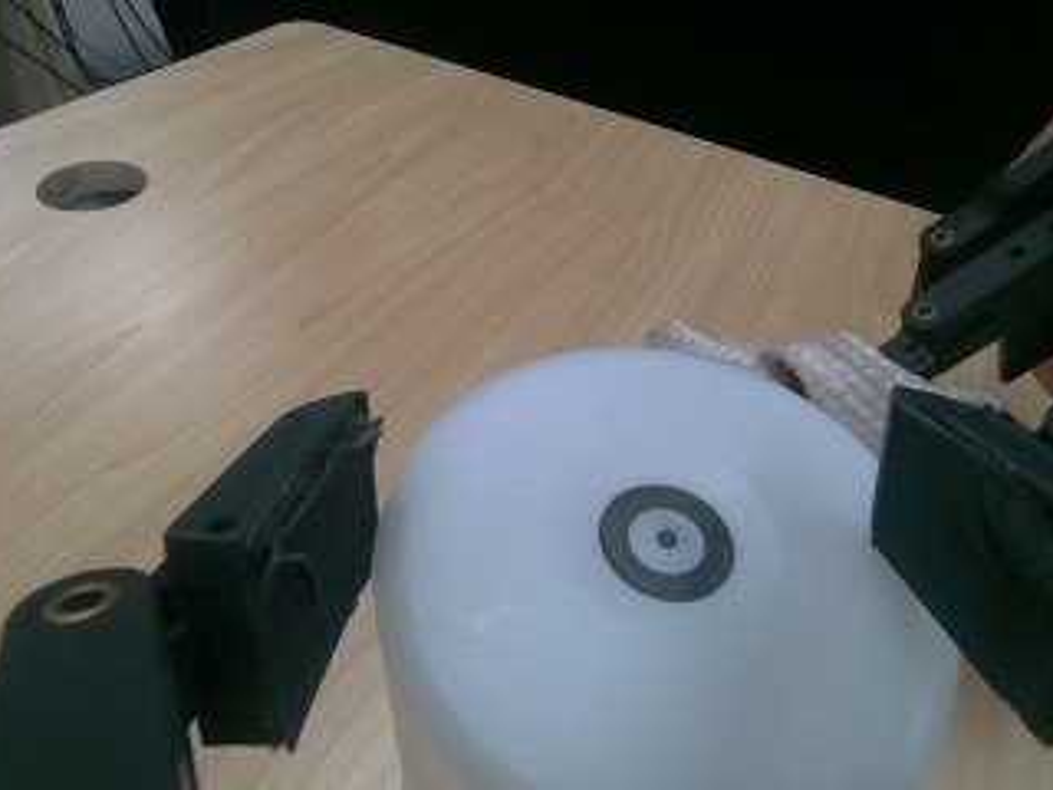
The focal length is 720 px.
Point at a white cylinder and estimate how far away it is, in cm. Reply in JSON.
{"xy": [659, 633], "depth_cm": 8.0}
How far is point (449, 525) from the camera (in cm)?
8.9
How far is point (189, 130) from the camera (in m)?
0.403
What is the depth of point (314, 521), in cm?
7.4
